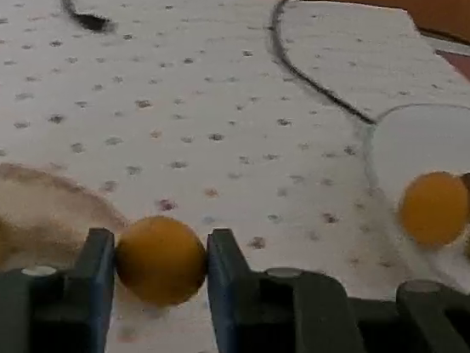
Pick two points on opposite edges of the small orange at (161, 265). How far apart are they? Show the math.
Real span ≈ 2.1 cm
Opposite edges: (161, 216), (161, 305)
Span in the image = 305 - 216 = 89 px
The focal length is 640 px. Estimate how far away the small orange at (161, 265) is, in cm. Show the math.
Depth = focal length × real span / span in the image = 640 × 2.1 / 89 = 15.1 cm
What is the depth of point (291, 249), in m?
0.288
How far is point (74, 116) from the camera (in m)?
0.343
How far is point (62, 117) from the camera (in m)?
0.339
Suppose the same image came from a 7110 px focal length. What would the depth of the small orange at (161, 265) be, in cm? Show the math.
Depth = focal length × real span / span in the image = 7110 × 2.1 / 89 = 167.8 cm
